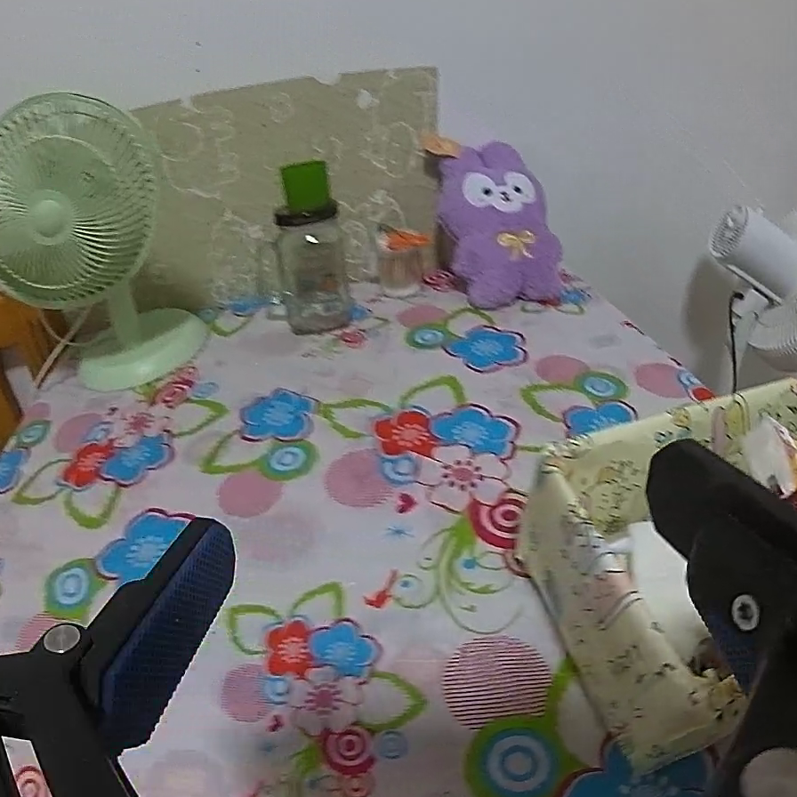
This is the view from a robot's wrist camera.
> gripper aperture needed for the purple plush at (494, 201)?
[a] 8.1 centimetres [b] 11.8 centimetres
b
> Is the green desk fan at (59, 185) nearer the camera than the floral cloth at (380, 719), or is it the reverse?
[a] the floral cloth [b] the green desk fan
a
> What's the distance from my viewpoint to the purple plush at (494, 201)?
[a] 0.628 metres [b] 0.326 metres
a
